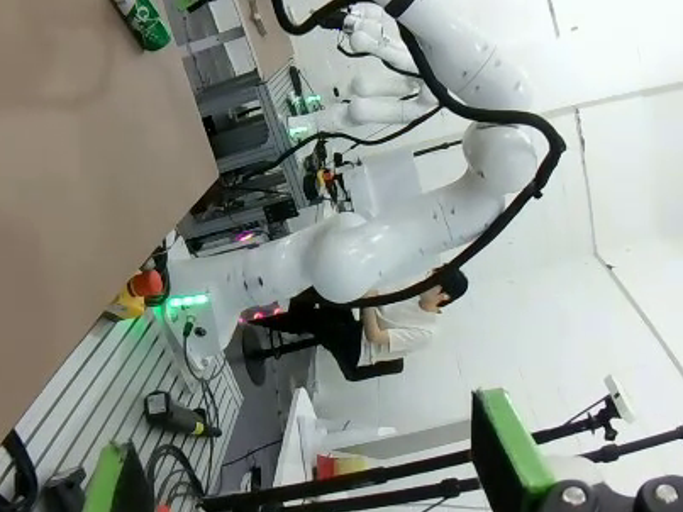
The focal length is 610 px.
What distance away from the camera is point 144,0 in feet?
2.939

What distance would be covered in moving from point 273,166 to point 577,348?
2246 millimetres

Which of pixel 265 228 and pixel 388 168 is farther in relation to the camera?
pixel 265 228

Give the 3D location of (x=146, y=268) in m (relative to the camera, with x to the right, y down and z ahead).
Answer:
(-0.292, 0.019, 0.888)

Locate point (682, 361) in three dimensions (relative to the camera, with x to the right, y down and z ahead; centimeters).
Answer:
(200.7, 60.2, 318.3)

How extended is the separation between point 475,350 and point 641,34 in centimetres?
255.7

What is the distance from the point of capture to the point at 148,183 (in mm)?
869

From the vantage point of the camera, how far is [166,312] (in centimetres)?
105.9

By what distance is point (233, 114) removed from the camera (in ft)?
10.251

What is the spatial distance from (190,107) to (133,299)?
42.3 cm

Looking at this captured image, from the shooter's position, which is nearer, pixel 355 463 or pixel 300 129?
pixel 355 463

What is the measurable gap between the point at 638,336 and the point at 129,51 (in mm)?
3554

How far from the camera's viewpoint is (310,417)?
1.457 metres

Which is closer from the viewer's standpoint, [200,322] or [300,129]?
[200,322]

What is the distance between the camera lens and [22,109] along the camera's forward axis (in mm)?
588

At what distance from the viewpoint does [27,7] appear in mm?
624

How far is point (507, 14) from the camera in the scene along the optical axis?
155.71 inches

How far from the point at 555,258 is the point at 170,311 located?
4090 mm

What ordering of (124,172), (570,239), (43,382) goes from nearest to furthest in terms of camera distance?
(43,382)
(124,172)
(570,239)

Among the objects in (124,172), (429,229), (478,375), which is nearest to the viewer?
(124,172)

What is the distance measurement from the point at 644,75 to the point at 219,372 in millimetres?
4020

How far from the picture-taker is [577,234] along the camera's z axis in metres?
4.527

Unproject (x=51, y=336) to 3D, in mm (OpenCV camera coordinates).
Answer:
(-290, 81, 564)
